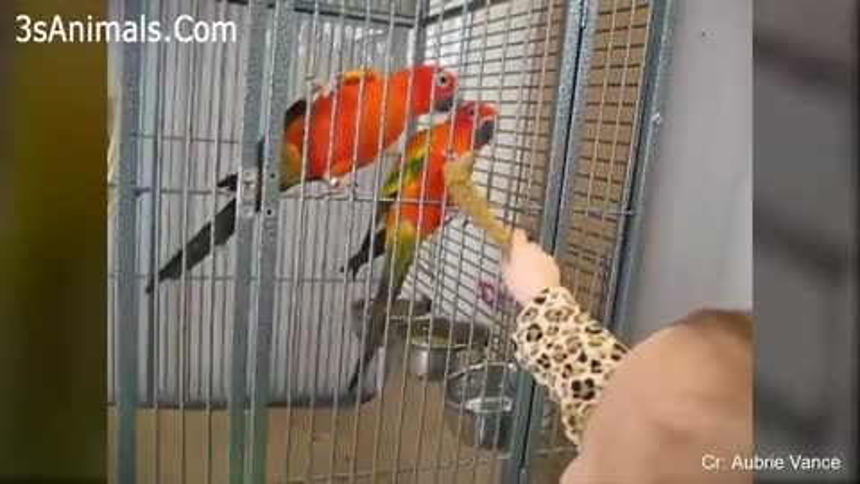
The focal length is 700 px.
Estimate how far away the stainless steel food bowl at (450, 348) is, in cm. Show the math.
Opposite edges: (403, 336), (489, 336)
Actual span ~ 9.3 cm
Span in the image = 489 - 403 = 86 px
Depth = focal length * actual span / span in the image = 700 * 9.3 / 86 = 75.7 cm
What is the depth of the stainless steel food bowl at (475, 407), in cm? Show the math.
Opposite edges: (488, 361), (488, 450)
Actual span ~ 9.7 cm
Span in the image = 450 - 361 = 89 px
Depth = focal length * actual span / span in the image = 700 * 9.7 / 89 = 76.3 cm
